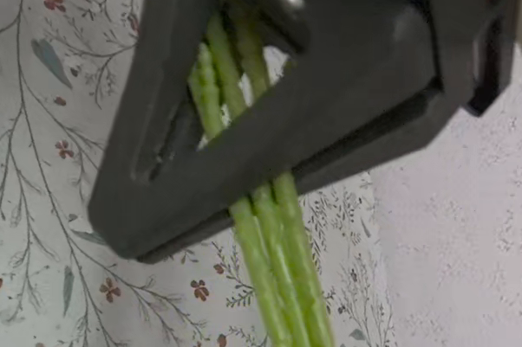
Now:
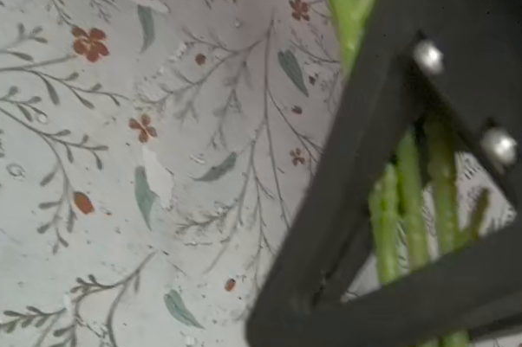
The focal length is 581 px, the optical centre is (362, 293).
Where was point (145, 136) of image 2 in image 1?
out of view
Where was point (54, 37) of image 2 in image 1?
out of view
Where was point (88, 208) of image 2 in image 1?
out of view
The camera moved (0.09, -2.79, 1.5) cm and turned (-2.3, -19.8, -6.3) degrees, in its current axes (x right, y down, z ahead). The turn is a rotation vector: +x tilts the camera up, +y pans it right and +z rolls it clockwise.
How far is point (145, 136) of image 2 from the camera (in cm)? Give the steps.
Match in image 1: out of view, so can't triangulate
Estimated depth ≈ 31.4 cm
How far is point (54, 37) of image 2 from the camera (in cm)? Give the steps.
Match in image 1: out of view, so can't triangulate
Estimated depth ≈ 29.0 cm
